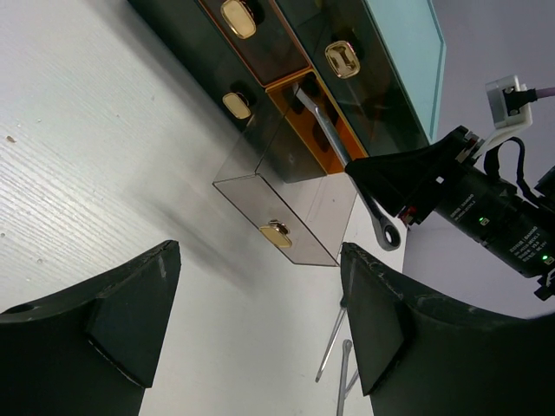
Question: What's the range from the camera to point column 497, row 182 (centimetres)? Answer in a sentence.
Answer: The camera sees point column 497, row 182 at a depth of 31.5 centimeters.

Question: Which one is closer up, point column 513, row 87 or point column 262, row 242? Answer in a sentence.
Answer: Between point column 513, row 87 and point column 262, row 242, the one closer to the camera is point column 513, row 87.

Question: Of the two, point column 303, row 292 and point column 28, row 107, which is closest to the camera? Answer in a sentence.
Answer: Comparing how far point column 303, row 292 and point column 28, row 107 are from the camera, the nearer is point column 28, row 107.

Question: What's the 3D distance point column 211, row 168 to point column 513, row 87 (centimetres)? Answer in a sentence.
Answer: The 3D distance between point column 211, row 168 and point column 513, row 87 comes to 32.8 centimeters.

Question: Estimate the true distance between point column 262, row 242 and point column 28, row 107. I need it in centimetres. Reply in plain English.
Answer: Straight-line distance, point column 262, row 242 to point column 28, row 107: 32.1 centimeters.

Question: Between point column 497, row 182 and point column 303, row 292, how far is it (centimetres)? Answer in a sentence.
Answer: A string stretched from point column 303, row 292 to point column 497, row 182 would measure 34.2 centimeters.

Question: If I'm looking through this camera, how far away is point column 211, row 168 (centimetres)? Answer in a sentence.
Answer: Point column 211, row 168 is at a depth of 44.5 centimeters.

